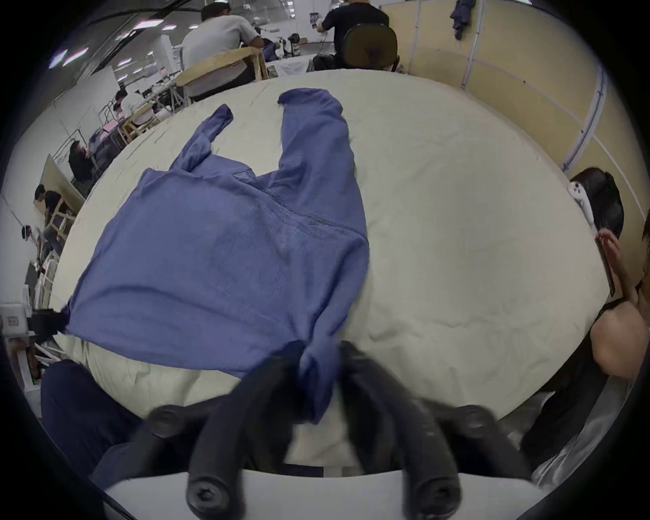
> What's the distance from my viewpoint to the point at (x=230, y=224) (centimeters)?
Approx. 15.5cm
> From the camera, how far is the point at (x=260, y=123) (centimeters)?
Approx. 29.4cm
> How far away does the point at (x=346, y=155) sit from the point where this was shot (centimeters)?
Approx. 19.7cm
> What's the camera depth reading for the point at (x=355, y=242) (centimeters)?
Approx. 14.1cm
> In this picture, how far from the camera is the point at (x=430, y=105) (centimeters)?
Approx. 33.2cm
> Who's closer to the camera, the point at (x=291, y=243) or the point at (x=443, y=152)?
The point at (x=291, y=243)
